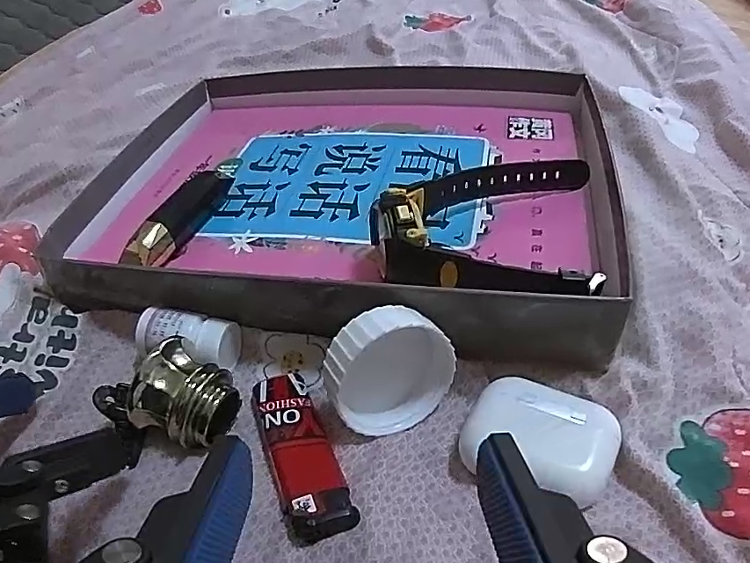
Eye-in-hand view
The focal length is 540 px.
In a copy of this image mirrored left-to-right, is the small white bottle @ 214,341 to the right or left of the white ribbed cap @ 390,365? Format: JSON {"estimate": "right"}
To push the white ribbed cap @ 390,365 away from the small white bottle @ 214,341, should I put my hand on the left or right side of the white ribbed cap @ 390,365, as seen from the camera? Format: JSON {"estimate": "left"}
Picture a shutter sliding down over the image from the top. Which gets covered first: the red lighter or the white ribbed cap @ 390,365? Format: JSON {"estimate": "the white ribbed cap"}
